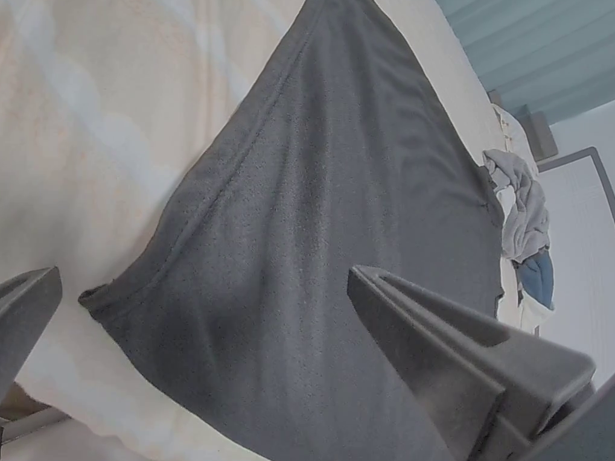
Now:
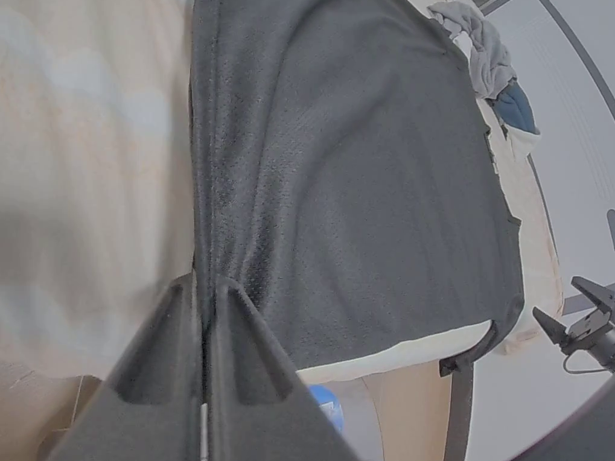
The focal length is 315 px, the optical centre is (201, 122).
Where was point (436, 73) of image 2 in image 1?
[466, 226]
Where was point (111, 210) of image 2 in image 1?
[90, 261]
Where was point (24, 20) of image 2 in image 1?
[85, 69]
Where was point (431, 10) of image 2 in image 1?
[486, 156]
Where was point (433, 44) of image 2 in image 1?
[475, 193]
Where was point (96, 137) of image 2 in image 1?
[104, 195]
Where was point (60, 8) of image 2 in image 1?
[120, 67]
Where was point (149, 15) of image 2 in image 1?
[197, 99]
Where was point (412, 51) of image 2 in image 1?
[448, 197]
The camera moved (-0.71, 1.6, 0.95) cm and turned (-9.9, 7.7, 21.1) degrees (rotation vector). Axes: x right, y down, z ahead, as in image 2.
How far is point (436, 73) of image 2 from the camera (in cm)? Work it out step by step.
Match in image 1: (466, 226)
Lens distortion: too large to triangulate
Depth by eye ≈ 35.3 cm
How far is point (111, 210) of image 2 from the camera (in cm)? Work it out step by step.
Match in image 1: (90, 261)
Lens distortion: too large to triangulate
Depth by eye ≈ 8.9 cm
